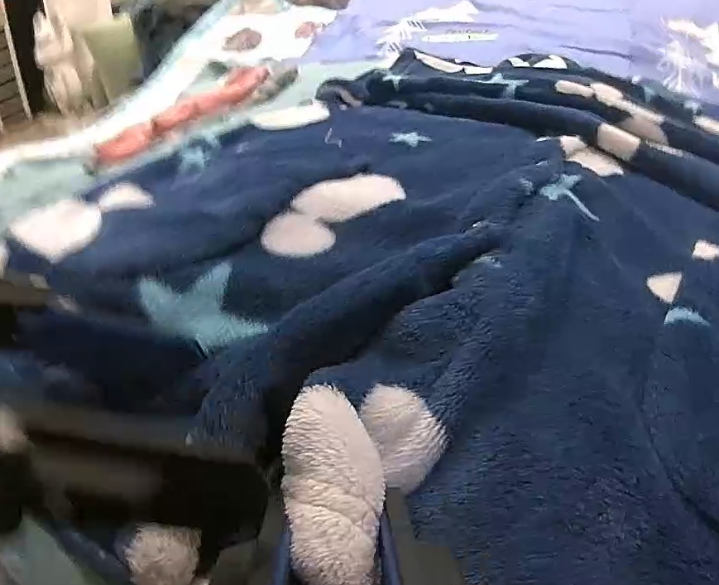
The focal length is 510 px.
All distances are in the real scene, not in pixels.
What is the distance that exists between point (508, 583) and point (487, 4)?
48.20 inches

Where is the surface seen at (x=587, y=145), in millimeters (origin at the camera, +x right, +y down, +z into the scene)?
(139, -94, 284)

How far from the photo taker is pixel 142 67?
45.77 inches

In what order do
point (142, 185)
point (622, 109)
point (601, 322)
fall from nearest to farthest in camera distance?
1. point (601, 322)
2. point (142, 185)
3. point (622, 109)

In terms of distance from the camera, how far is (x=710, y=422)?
4.58 inches

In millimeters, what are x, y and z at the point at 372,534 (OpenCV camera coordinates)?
(3, 50, 98)

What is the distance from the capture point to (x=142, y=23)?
112.2 centimetres

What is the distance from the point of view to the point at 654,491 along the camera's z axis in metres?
0.104

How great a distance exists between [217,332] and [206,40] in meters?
1.210

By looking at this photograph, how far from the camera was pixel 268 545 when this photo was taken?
8.7 centimetres

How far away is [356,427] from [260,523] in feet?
0.107

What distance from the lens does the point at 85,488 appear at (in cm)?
7.1

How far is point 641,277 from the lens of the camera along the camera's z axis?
175 mm

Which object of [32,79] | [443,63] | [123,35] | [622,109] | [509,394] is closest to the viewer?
[509,394]

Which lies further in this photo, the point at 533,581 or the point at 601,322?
the point at 601,322

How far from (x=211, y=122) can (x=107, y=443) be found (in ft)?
2.080

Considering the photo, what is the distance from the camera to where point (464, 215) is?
7.88 inches

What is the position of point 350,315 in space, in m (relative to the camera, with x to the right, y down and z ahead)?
(-0.003, 0.007, 0.150)

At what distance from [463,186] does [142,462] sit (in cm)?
18.7

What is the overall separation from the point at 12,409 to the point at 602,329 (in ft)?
0.529

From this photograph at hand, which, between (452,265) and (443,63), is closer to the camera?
(452,265)

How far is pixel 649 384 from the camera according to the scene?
0.131m

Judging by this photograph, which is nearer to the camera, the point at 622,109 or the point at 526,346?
the point at 526,346
